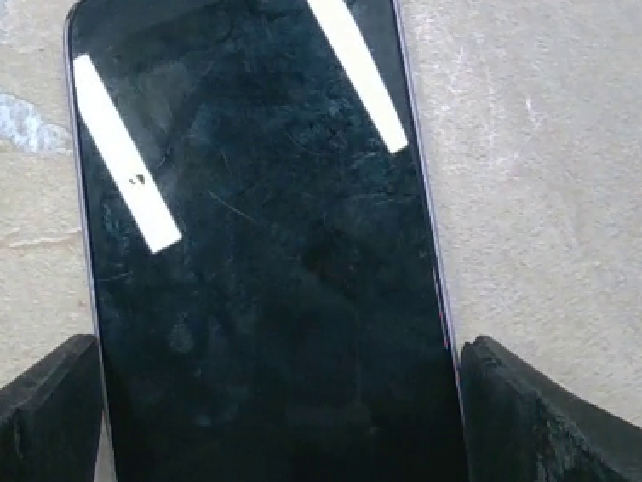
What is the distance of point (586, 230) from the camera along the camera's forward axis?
0.16 metres

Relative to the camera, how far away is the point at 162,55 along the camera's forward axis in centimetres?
16.6

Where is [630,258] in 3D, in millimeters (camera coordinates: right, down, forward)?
(65, 4, 158)

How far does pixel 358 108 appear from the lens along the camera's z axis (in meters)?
0.16

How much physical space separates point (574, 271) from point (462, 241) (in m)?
0.02

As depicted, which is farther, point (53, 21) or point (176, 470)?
point (53, 21)

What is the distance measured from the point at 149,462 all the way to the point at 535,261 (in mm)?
91

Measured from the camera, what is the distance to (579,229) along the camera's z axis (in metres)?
0.16

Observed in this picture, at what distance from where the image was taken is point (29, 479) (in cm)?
9.8

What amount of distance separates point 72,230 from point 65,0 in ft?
0.18

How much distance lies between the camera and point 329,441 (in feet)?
0.49

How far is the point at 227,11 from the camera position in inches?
6.60

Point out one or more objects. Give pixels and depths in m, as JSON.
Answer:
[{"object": "phone", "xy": [275, 164], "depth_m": 0.161}]

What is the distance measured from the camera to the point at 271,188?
0.16 m

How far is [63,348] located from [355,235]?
0.06 meters

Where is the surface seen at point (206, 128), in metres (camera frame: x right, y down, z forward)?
(-0.025, -0.024, 0.162)
